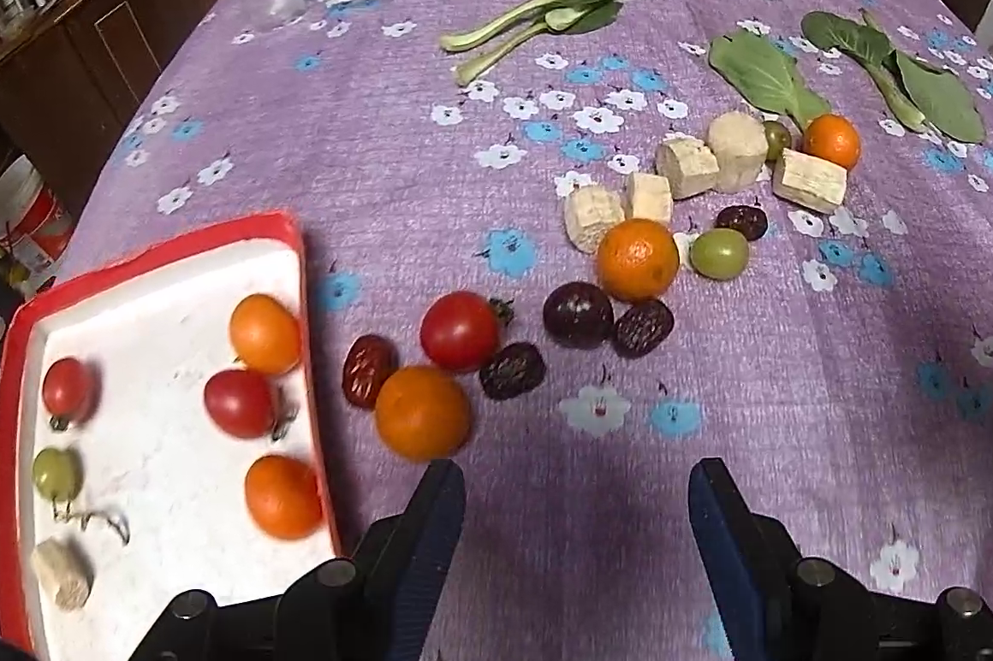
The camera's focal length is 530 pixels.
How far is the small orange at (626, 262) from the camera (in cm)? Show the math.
True span ~ 3.4 cm
Opposite edges: (597, 270), (676, 250)
Span in the image = sqrt((676 - 597)**2 + (270 - 250)**2) = 81 px
Distance from the camera = focal length * true span / span in the image = 530 * 3.4 / 81 = 22.2 cm
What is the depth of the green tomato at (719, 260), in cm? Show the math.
True span ~ 2.4 cm
Opposite edges: (719, 227), (719, 280)
Span in the image = 280 - 227 = 53 px
Distance from the camera = focal length * true span / span in the image = 530 * 2.4 / 53 = 24.0 cm
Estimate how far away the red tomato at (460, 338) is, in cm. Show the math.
True span ~ 3.1 cm
Opposite edges: (460, 292), (460, 371)
Span in the image = 371 - 292 = 79 px
Distance from the camera = focal length * true span / span in the image = 530 * 3.1 / 79 = 20.8 cm
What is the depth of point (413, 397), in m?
0.18
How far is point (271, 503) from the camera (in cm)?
15.8
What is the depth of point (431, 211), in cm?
25.3
